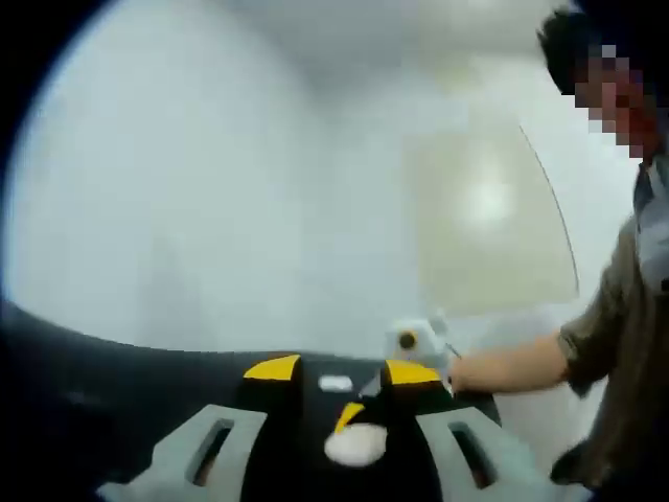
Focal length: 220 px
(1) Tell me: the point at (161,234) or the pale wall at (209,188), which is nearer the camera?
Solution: The point at (161,234).
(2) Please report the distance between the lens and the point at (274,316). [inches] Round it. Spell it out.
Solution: Thirty-one inches.
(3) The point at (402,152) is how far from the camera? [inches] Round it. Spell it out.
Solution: Thirty-three inches.
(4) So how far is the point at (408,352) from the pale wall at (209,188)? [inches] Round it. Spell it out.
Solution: Twenty-eight inches.
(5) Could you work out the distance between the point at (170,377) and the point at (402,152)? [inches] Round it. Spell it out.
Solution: Forty-one inches.
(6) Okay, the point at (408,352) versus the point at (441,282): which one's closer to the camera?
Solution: The point at (408,352).
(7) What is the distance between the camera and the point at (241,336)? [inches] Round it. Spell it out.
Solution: Twenty-six inches.
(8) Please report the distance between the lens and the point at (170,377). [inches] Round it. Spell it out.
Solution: Ten inches.
